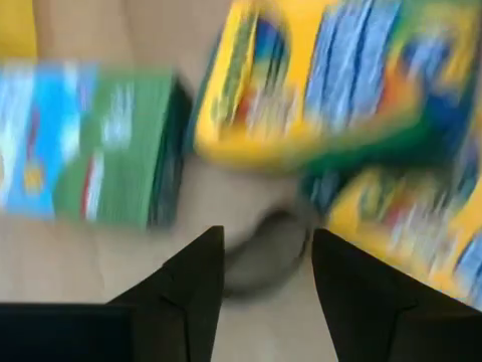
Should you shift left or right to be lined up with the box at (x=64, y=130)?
left
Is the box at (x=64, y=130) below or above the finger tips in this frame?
above
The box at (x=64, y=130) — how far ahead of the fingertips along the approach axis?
approximately 54 mm
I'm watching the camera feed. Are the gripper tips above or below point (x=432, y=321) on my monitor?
above
